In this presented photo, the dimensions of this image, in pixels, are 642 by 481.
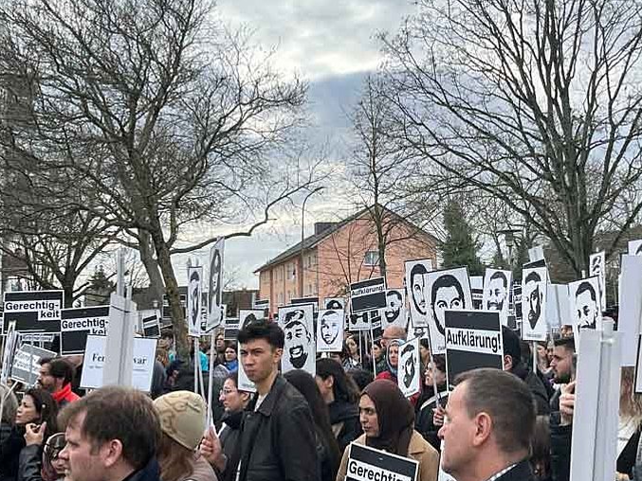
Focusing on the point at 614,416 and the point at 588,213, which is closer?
the point at 614,416

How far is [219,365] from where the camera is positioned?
51.1 ft

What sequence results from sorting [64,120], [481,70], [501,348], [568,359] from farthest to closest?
[481,70] → [64,120] → [568,359] → [501,348]

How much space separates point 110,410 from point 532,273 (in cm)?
805

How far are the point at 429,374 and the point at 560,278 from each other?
34278 mm

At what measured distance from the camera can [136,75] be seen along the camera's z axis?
22.8 metres

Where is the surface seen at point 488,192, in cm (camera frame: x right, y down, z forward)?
(488, -140, 2688)

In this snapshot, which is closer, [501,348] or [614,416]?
[614,416]

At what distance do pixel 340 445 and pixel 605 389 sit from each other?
13.6 ft

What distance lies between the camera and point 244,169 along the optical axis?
23.9m

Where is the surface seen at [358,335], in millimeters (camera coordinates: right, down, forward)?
(787, 1960, 19191)

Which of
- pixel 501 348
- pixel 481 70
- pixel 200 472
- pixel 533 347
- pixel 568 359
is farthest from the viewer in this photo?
pixel 481 70

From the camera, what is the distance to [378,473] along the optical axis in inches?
191

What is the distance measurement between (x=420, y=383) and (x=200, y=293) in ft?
8.00

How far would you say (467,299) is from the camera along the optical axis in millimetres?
9418

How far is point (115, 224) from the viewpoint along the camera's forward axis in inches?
905

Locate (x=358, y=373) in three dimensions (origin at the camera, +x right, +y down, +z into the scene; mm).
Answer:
(417, 1453, 10167)

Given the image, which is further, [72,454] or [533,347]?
[533,347]

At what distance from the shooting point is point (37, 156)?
895 inches

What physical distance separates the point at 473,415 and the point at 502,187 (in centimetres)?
2473

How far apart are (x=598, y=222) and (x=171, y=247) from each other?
39.2 feet

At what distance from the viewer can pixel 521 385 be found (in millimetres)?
3405

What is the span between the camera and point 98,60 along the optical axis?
22.4 meters
